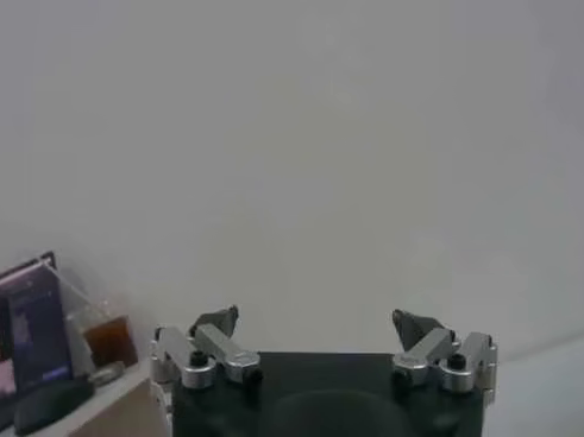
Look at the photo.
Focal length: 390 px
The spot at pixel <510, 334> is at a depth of 58.0 centimeters.
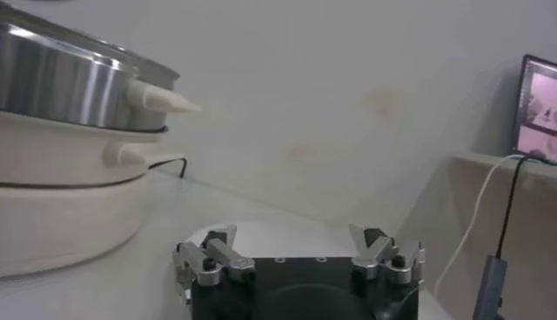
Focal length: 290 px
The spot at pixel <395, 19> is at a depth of 66.1 centimeters.
